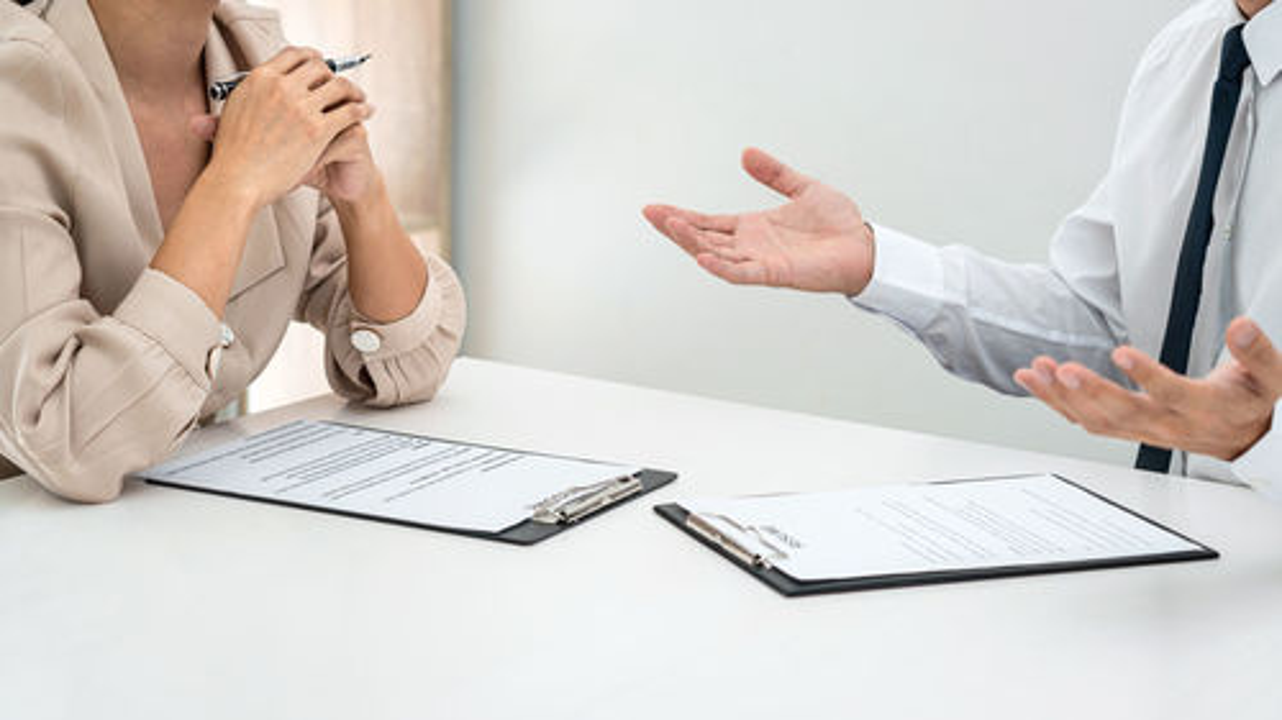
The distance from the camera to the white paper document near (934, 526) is 4 ft.
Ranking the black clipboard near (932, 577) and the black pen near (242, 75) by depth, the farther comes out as the black pen.
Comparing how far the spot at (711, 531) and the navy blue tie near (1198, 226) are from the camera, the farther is the navy blue tie near (1198, 226).
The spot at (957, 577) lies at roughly 4 ft from the camera.
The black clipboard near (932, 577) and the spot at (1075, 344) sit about 2 ft from each other.
